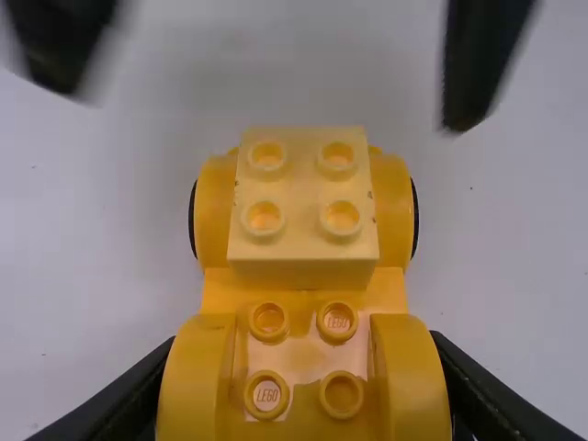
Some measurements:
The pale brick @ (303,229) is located 3.8 cm from the end effector's fingertips.
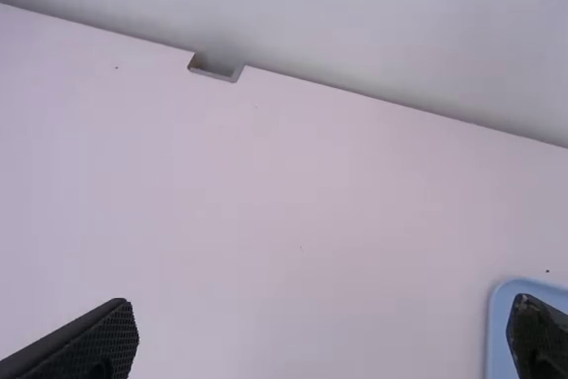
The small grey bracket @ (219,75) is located 42.5 cm from the end effector's fingertips.
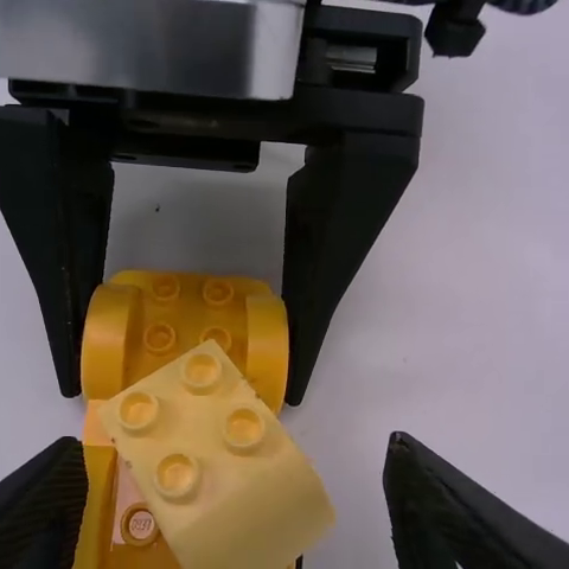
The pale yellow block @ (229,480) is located 0.4 cm from the end effector's fingertips.
